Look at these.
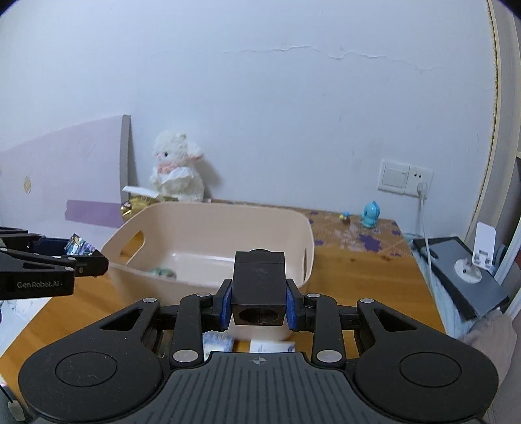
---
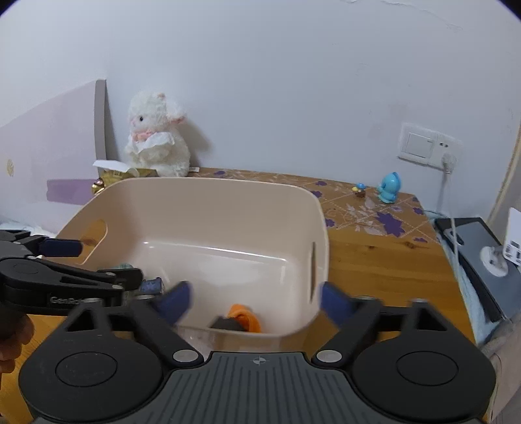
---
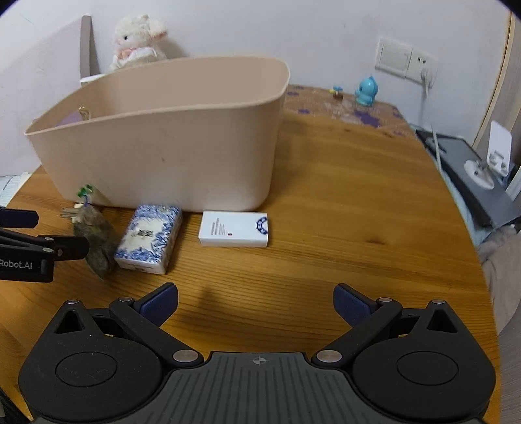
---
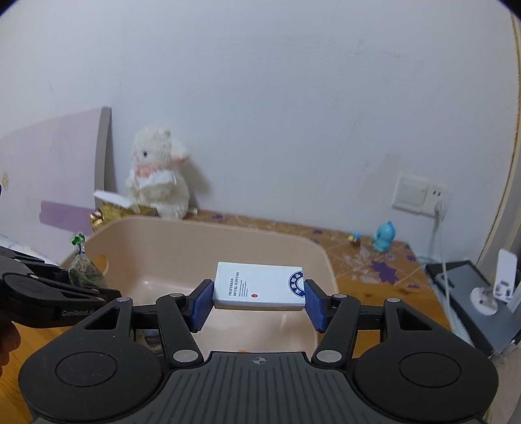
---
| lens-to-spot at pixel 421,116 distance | 42.2 cm. |
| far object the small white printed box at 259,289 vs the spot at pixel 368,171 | The spot at pixel 368,171. |
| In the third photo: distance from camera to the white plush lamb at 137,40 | 36.4 cm. |
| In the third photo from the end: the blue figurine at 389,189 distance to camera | 46.3 cm. |
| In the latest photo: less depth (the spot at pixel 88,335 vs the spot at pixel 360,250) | The spot at pixel 88,335. |
